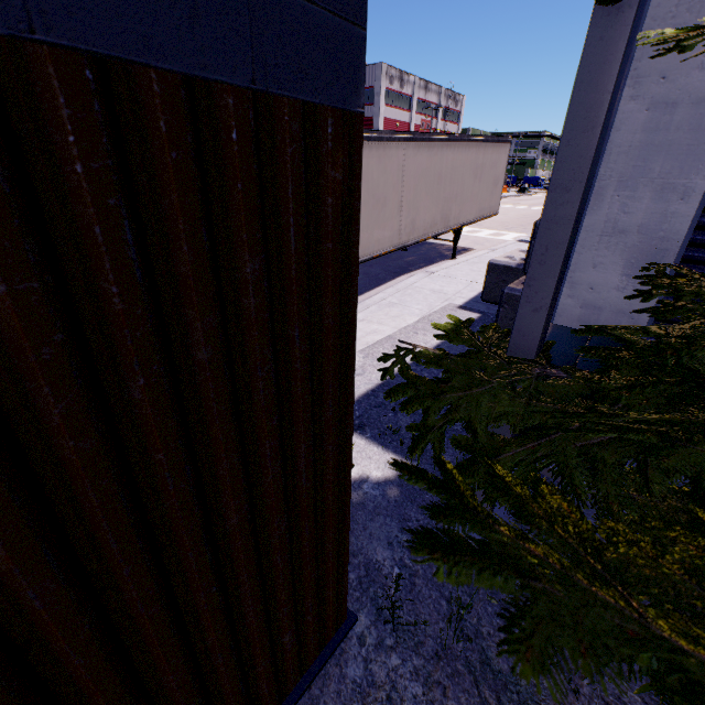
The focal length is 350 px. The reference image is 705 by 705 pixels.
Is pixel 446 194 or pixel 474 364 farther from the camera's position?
pixel 446 194

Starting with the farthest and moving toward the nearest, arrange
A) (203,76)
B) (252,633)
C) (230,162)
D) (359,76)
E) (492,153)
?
(492,153) → (252,633) → (359,76) → (230,162) → (203,76)

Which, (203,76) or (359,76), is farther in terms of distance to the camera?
(359,76)

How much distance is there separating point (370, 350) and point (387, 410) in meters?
1.72

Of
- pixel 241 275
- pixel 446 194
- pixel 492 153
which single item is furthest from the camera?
pixel 492 153

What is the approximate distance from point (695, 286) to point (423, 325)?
4.34 meters

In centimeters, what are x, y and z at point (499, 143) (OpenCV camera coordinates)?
(541, -768, 1297)

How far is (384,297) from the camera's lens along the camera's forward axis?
8852 mm

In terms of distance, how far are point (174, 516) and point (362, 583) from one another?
2.22 metres

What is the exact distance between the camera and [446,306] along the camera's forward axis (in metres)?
8.25

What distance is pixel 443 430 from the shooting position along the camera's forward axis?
6.59 feet

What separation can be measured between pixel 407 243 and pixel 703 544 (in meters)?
10.2

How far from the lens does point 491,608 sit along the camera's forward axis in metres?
2.55

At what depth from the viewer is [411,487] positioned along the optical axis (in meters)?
3.46

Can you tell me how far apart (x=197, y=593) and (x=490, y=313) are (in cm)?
783

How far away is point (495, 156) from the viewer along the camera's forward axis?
13.0m

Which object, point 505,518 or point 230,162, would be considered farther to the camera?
point 505,518

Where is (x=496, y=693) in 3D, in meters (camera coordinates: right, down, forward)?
(0.89, 2.10, 2.17)

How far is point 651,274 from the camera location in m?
3.48

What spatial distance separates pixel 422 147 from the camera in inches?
367

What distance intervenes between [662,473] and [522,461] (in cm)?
56

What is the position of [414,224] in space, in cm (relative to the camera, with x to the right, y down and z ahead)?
(180, -371, 1020)

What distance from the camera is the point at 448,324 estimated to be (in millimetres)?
2709
